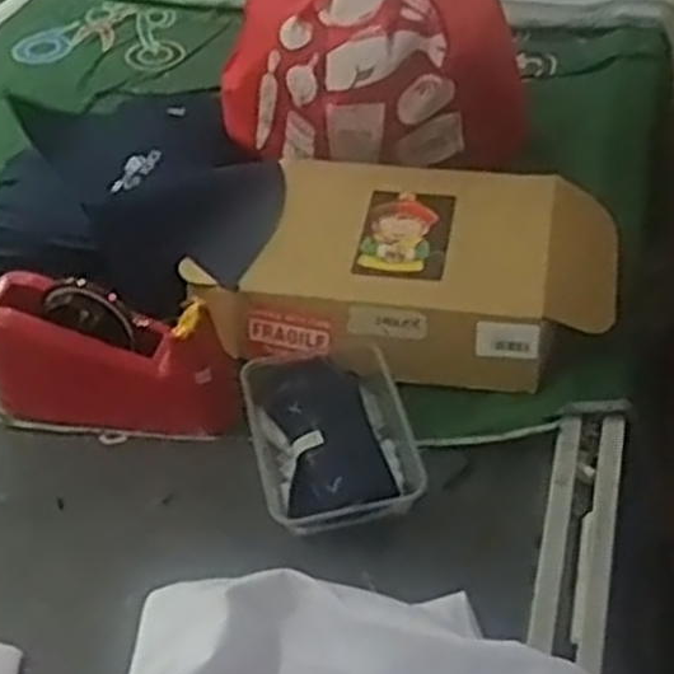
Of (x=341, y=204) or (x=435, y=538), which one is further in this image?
(x=341, y=204)

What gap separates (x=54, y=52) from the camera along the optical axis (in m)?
1.31

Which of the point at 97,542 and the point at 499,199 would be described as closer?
the point at 97,542

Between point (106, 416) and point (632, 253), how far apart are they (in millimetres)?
943

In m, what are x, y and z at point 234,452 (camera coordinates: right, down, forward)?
(-0.081, 0.091, 0.780)

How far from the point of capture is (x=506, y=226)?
2.958 ft

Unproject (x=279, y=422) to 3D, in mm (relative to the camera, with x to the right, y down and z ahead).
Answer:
(-47, 70, 803)

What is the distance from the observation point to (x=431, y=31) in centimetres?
98.2

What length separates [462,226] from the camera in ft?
2.96

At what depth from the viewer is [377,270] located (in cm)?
87.2

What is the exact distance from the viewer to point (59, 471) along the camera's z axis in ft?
2.64

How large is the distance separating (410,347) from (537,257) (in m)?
0.15

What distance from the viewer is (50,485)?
2.602 feet

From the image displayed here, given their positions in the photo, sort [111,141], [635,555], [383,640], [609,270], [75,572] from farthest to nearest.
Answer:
[635,555] → [111,141] → [609,270] → [75,572] → [383,640]

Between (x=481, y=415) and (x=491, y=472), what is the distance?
6.1 cm

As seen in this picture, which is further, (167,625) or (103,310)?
(103,310)

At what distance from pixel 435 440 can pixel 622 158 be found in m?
0.68

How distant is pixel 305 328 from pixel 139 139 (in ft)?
1.02

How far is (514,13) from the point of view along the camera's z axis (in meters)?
1.37

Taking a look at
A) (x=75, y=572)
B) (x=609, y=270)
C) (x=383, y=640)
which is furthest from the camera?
(x=609, y=270)

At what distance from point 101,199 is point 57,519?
0.30 m

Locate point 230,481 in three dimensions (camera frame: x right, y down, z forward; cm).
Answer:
(-8.3, 11.3, 76.5)

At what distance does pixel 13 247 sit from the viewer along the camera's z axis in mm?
951
